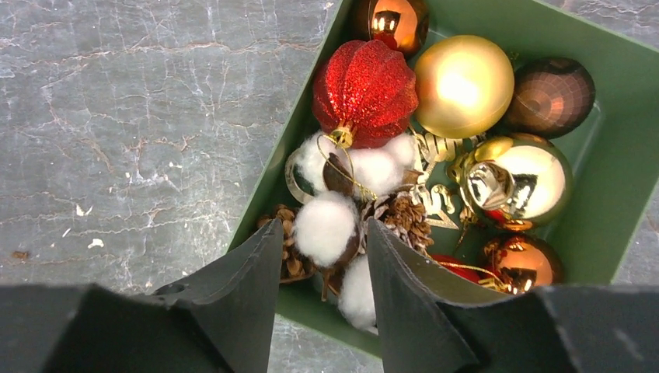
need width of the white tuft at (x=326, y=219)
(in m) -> 0.027 metres.
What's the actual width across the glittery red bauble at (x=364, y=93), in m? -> 0.050 metres.
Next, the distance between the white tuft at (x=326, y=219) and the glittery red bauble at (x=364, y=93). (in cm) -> 6.2 centimetres.
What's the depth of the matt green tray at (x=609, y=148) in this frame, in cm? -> 20.2 centimetres.
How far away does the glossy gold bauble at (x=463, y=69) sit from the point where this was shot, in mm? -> 175 millimetres.
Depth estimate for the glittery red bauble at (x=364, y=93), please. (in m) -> 0.157 metres.
